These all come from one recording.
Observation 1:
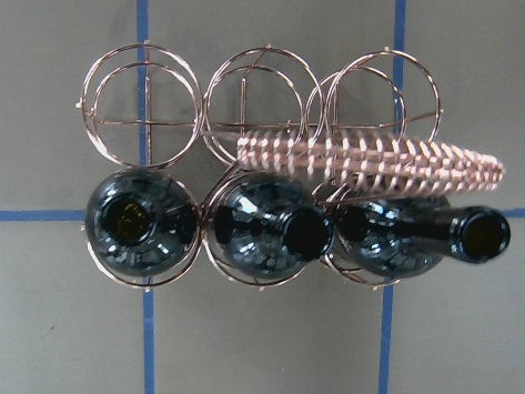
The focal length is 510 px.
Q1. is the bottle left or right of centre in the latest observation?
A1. left

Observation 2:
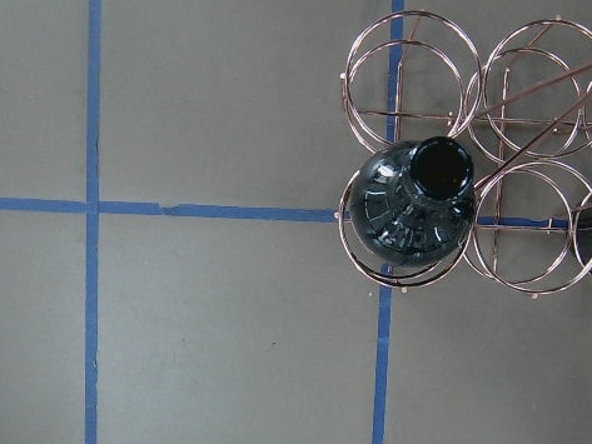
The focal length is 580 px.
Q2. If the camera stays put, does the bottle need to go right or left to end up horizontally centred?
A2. left

